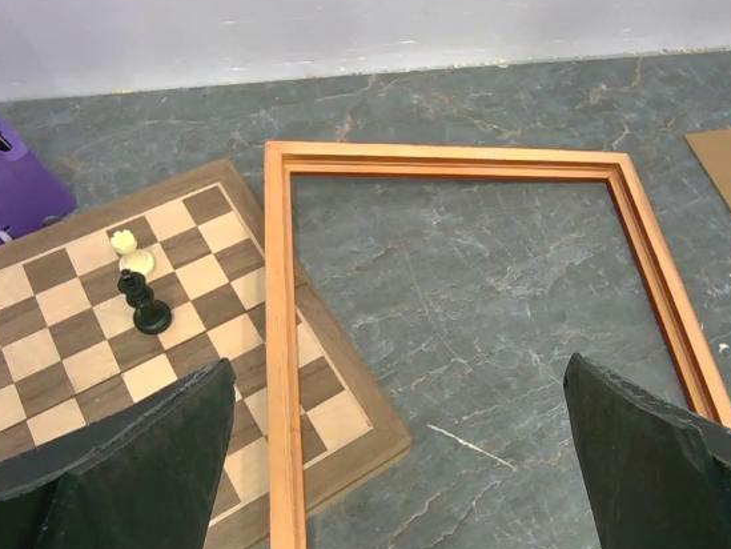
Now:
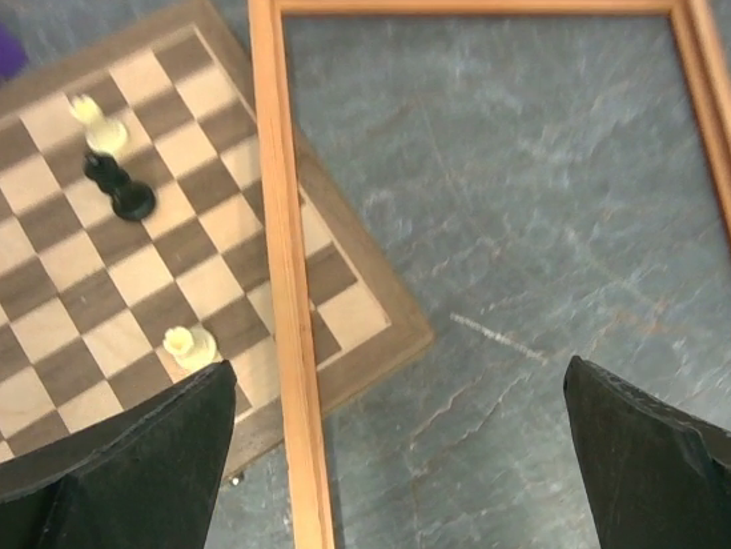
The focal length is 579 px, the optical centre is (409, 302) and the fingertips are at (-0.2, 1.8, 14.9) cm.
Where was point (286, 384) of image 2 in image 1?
[275, 477]
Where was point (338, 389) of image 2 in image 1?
[323, 486]
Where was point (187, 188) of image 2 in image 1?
[200, 308]
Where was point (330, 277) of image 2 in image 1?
[320, 386]
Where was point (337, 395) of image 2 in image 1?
[321, 492]
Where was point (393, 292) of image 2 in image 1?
[375, 400]
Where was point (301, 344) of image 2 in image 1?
[291, 442]
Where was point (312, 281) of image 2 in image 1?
[303, 389]
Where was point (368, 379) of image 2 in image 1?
[350, 478]
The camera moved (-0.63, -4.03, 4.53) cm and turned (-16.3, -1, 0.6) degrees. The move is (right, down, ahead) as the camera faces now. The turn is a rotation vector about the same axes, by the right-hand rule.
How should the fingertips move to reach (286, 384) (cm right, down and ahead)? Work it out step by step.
In image 1: (275, 477)
Lens distortion: small
Corrected for the turn = (275, 477) rotated by (16.3, 1, -0.6) degrees = (292, 308)
Disparity in y = 308 − 384 = -76 px
Pixels from centre = 308 − 302 = 6 px
Depth = (focal length × move down − pixels from centre × move ahead) ÷ disparity = (579 × (-4.03) − 6 × 4.53) ÷ (-76) = (-2333.37 − 27.18) ÷ (-76) = -2360.55 ÷ (-76) = 31.1 cm
Right of the camera = (x − centre x) × depth ÷ focal length = (286 − 409) × 31.1 ÷ 579 = -6.6 cm
Down from the camera = (y − centre y) × depth ÷ focal length = (384 − 302) × 31.1 ÷ 579 = 4.4 cm
Offset = (right, down, depth) − fingertips = (-6.6, 4.4, 31.1) − (-0.2, 1.8, 14.9) = (-6.4, 2.6, 16.2) cm
Would closing now pinch that exact spot? no
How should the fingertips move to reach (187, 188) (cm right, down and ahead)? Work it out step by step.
In image 1: (200, 308)
Lens distortion: small
Corrected for the turn = (200, 308) rotated by (16.3, 1, -0.6) degrees = (203, 142)
Disparity in y = 142 − 188 = -46 px
Pixels from centre = 142 − 302 = -160 px
Depth = (focal length × move down − pixels from centre × move ahead) ÷ disparity = (579 × (-4.03) − (-160) × 4.53) ÷ (-46) = (-2333.37 − (-724.8)) ÷ (-46) = -1608.57 ÷ (-46) = 35.0 cm
Right of the camera = (x − centre x) × depth ÷ focal length = (187 − 409) × 35.0 ÷ 579 = -13.4 cm
Down from the camera = (y − centre y) × depth ÷ focal length = (188 − 302) × 35.0 ÷ 579 = -6.9 cm
Offset = (right, down, depth) − fingertips = (-13.4, -6.9, 35.0) − (-0.2, 1.8, 14.9) = (-13.2, -8.7, 20.1) cm
Would closing now pinch that exact spot? no
